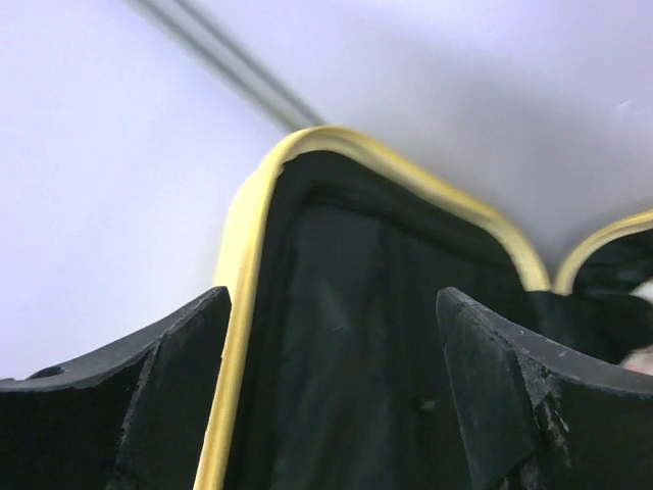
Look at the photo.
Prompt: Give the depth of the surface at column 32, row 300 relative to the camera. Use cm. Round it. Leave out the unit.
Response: 25

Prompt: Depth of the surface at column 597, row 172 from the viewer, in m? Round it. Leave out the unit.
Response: 0.45

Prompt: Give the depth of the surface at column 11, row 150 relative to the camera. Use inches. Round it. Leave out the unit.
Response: 10

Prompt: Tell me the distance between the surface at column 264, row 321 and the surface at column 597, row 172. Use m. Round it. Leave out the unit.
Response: 0.42

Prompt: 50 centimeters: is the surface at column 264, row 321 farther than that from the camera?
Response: no

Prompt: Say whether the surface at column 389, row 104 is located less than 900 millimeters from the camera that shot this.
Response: yes

